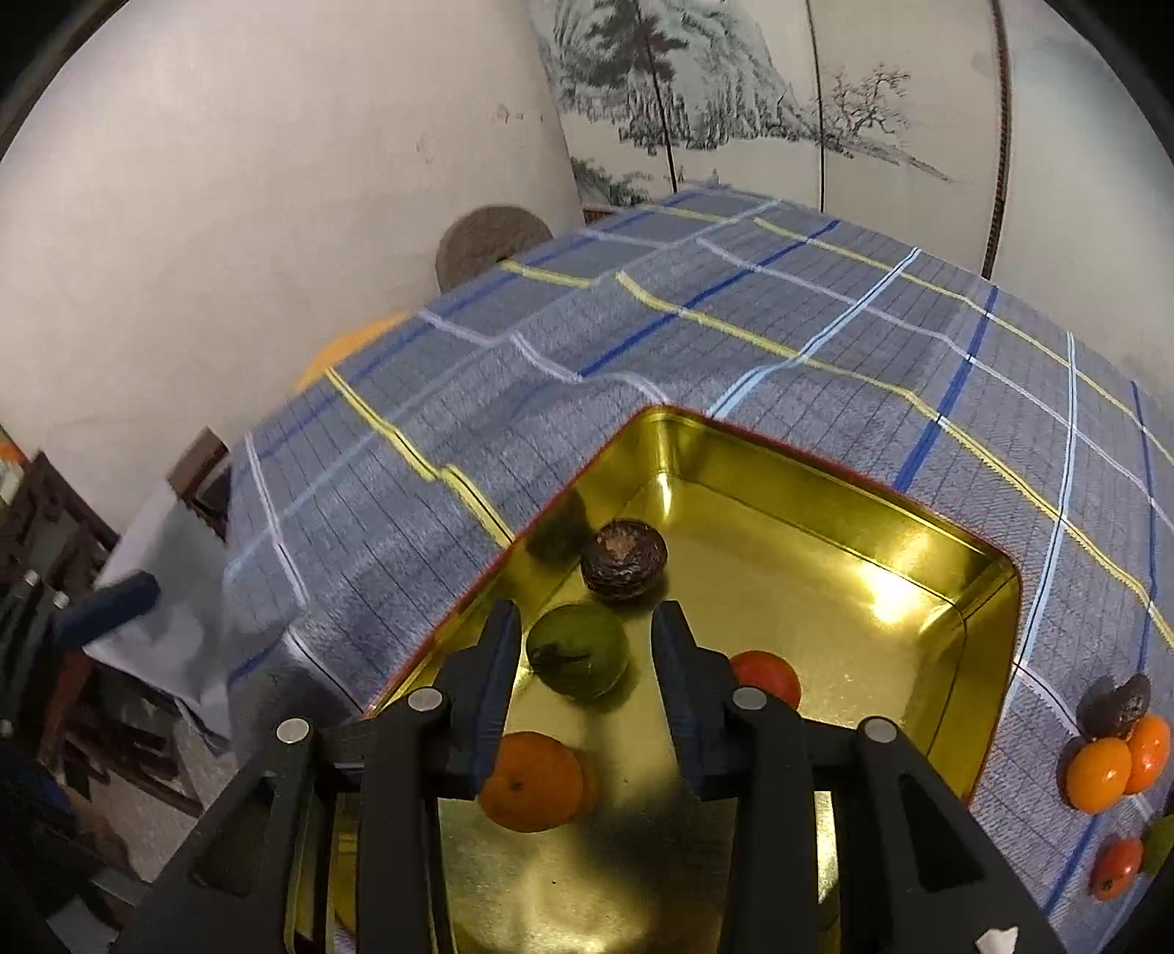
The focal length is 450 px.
Would you say the dark brown fruit @ <625, 558> is narrower than 2 centimeters? Return a boolean.
False
If the robot picked up the green tomato @ <577, 647>, which horizontal direction would it need to carry it to reach the red tomato @ <764, 671>?
Right.
